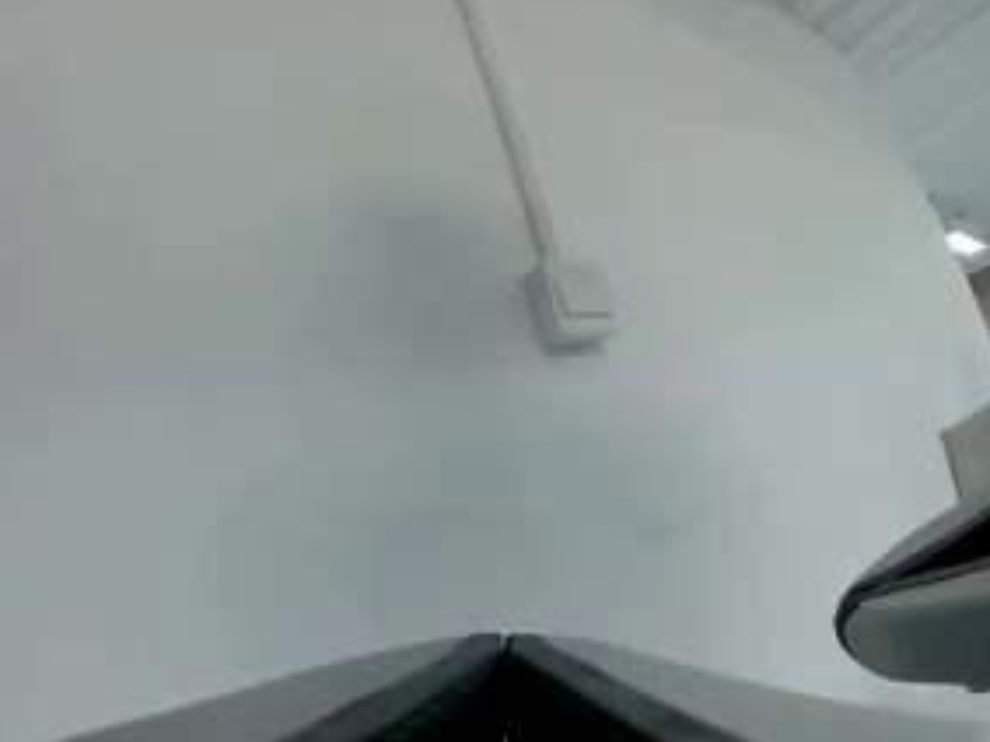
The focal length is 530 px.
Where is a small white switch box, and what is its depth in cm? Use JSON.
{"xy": [571, 295], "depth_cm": 53.3}
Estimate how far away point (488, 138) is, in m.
0.610
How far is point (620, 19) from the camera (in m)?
0.882
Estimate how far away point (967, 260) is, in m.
3.195
